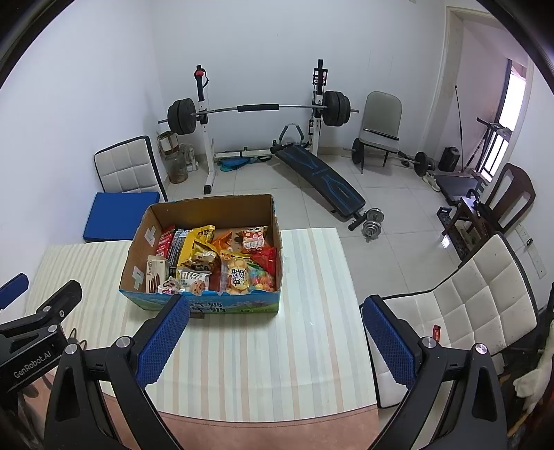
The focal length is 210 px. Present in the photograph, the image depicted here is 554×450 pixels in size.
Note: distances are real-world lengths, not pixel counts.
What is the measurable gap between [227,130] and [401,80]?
5.960 ft

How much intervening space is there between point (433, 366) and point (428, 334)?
85.4cm

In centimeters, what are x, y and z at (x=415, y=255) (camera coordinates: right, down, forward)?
(102.3, 21.3, 134.3)

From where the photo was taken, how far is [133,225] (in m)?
0.865

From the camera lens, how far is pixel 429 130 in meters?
1.890

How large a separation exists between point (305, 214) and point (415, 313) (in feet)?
3.588

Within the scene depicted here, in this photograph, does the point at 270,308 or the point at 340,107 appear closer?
the point at 270,308

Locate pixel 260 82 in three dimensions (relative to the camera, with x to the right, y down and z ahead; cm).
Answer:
(-14.2, -124.9, 158.4)

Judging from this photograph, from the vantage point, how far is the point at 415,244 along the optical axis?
4.609ft

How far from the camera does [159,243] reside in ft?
1.656

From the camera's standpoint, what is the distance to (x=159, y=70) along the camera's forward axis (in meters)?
1.341

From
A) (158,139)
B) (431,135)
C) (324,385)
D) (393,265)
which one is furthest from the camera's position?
(431,135)

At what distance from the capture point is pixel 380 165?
7.033ft

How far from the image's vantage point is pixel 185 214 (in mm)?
518

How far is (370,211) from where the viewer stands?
1.489 metres

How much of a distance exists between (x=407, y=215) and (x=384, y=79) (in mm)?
1324

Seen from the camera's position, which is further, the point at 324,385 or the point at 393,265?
the point at 393,265

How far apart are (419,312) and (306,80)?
189.0 centimetres

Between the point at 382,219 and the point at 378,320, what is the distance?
5.066 feet

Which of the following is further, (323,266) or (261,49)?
(261,49)

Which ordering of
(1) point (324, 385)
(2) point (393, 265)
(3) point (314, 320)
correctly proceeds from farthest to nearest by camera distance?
(2) point (393, 265) > (3) point (314, 320) > (1) point (324, 385)

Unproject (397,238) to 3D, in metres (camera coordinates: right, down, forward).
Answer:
(0.912, 0.090, 1.451)

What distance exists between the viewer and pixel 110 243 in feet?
1.759
